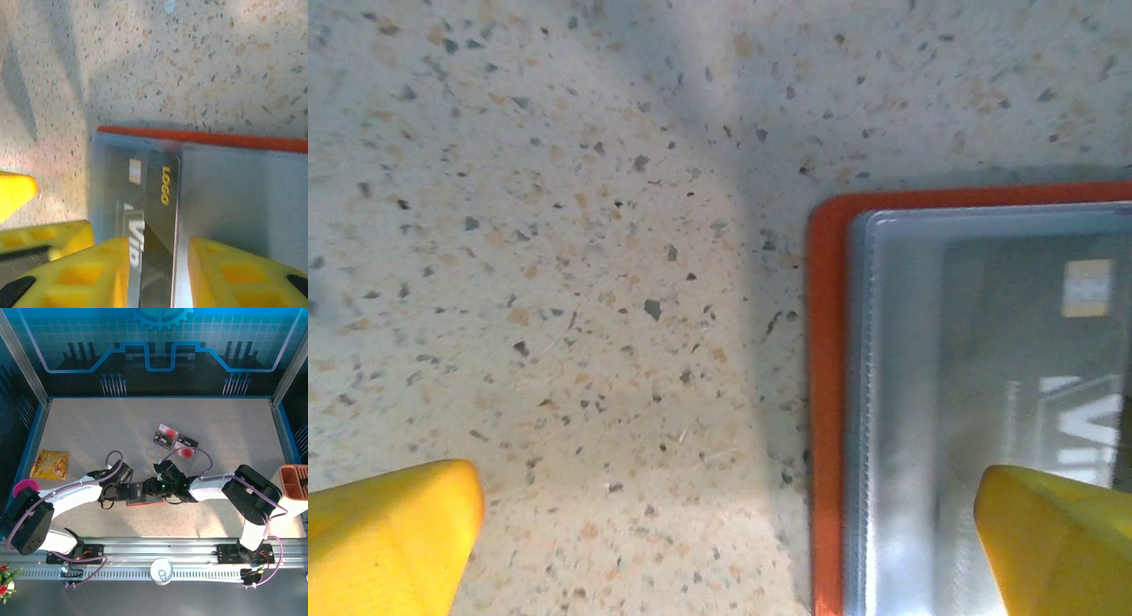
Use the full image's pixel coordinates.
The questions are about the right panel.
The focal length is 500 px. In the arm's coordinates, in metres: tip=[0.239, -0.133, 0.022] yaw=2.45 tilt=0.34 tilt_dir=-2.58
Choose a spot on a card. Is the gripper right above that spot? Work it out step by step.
Card: at (1049, 346)
Going straight down, the gripper lands at: (720, 454)
Gap right in the picture ≈ 0.064 m
Gap up in the picture ≈ 0.026 m
Picture right, in the arm's axes = (cos(yaw), sin(yaw)) = (cos(2.45), sin(2.45)) = (-0.770, 0.638)
Picture up, in the arm's axes = (-sin(yaw), cos(yaw)) = (-0.638, -0.770)
Move = gap right × picture right + gap up × picture up = 0.064 × (-0.770, 0.638) + 0.026 × (-0.638, -0.770) = (-0.066, 0.021) m
Target = tip + move = (0.239, -0.133) + (-0.066, 0.021) = (0.173, -0.112) m
Distance to move = √((-0.066)² + 0.021²) = 0.069 m
Lined up (within 0.02 m)? 0.069 ≥ 0.02, so no
